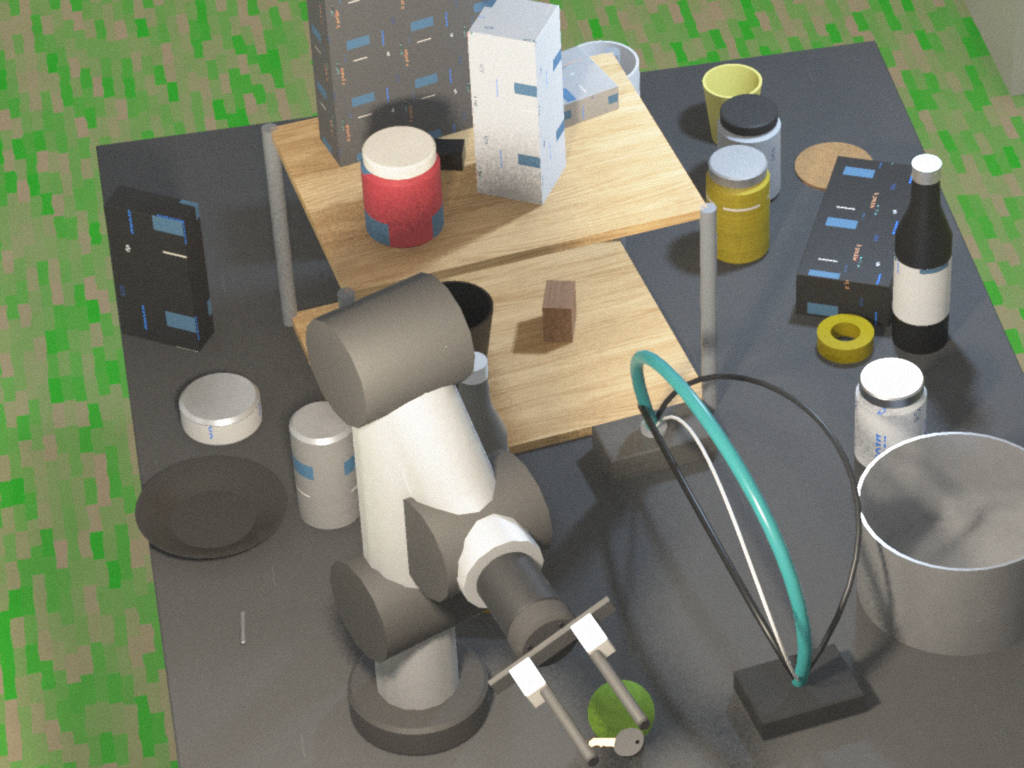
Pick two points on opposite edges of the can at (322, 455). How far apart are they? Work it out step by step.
Physical size ≈ 13.2 cm
Edges: (317, 402), (331, 529)
Size in pixels = √((331 − 317)² + (529 − 402)²) = 128 px
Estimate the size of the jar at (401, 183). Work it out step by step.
Physical size ≈ 11.8 cm
Edges: (396, 127), (407, 247)
Size in pixels = √((407 − 396)² + (247 − 127)²) = 121 px
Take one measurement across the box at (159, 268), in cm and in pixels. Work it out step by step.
Physical size ≈ 10.3 cm
Edges: (114, 274), (205, 262)
Size in pixels = √((205 − 114)² + (274 − 262)²) = 92 px
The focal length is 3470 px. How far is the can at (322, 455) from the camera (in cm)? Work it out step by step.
Distance from the camera = focal length × physical size / size in pixels = 3470 × 13.2 / 128 = 357.8 cm
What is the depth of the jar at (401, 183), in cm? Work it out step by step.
Distance from the camera = focal length × physical size / size in pixels = 3470 × 11.8 / 121 = 338.4 cm
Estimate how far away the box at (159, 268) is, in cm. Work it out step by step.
Distance from the camera = focal length × physical size / size in pixels = 3470 × 10.3 / 92 = 388.5 cm
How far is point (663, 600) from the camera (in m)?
3.425
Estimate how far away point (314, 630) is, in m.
3.414
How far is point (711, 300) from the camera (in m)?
3.547
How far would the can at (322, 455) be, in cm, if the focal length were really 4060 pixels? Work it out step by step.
Distance from the camera = focal length × physical size / size in pixels = 4060 × 13.2 / 128 = 418.7 cm
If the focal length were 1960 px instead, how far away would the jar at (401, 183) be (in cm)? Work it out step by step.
Distance from the camera = focal length × physical size / size in pixels = 1960 × 11.8 / 121 = 191.1 cm
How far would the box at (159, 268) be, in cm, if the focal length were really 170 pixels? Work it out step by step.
Distance from the camera = focal length × physical size / size in pixels = 170 × 10.3 / 92 = 19.0 cm
